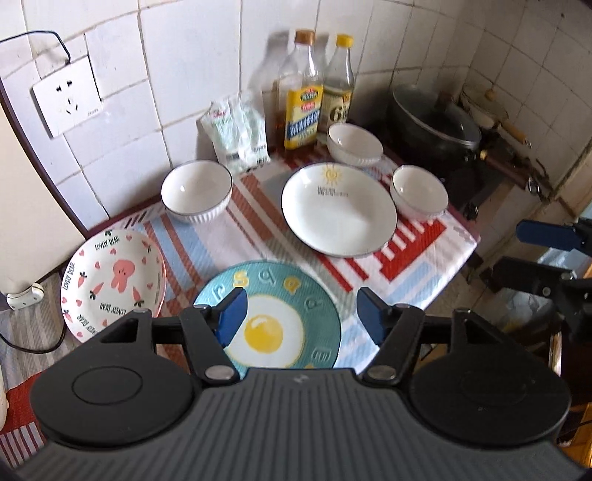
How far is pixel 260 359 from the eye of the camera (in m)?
0.33

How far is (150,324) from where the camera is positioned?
0.08 m

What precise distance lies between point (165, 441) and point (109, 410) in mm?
16

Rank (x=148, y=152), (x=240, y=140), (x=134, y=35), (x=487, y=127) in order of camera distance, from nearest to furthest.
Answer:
1. (x=134, y=35)
2. (x=148, y=152)
3. (x=240, y=140)
4. (x=487, y=127)

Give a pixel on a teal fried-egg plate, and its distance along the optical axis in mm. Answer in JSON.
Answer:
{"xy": [281, 318], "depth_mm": 368}

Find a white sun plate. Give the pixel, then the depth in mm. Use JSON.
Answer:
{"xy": [339, 211], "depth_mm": 488}

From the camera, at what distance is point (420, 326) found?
8.2 centimetres

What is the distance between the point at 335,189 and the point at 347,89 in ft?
0.68

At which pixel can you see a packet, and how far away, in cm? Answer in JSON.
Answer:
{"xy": [239, 130], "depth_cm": 46.2}

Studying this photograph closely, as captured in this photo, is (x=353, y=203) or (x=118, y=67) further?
(x=353, y=203)

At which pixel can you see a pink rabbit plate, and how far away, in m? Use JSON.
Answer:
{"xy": [113, 281], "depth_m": 0.361}

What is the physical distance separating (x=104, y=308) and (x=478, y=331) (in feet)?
1.49

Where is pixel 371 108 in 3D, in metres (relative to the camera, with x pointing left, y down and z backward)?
(-0.207, -0.338, -0.708)

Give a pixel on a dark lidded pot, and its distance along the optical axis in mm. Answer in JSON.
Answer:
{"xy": [437, 126], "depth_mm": 553}

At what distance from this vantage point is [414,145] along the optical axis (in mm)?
576

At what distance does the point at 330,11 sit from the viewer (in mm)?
391

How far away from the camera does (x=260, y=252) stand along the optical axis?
42.9 centimetres

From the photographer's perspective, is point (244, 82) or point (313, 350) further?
point (244, 82)

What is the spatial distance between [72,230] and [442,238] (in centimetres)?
66.6

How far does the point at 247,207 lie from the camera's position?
1.564 ft

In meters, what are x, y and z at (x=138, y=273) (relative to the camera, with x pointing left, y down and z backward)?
(0.251, 0.070, -0.376)

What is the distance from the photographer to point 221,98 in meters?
0.42
